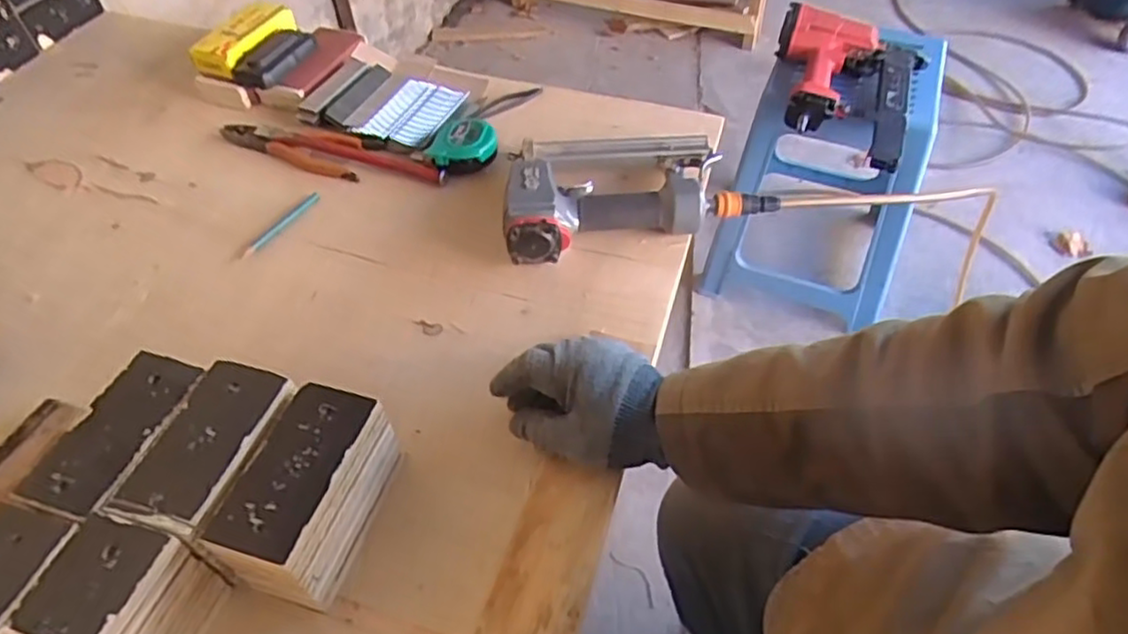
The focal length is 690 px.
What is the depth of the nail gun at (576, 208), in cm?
70.6
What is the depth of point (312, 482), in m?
0.436
